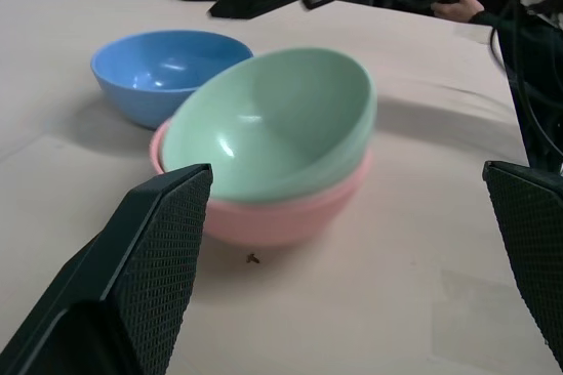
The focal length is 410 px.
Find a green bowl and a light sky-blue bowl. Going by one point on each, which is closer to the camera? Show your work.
Green bowl: pixel (281, 124), depth ≈ 29.1 cm
Light sky-blue bowl: pixel (146, 73), depth ≈ 39.3 cm
Compare the depths: 29.1 < 39.3
Answer: green bowl
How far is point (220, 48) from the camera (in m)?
0.400
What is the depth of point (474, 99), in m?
0.468
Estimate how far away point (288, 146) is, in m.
0.284
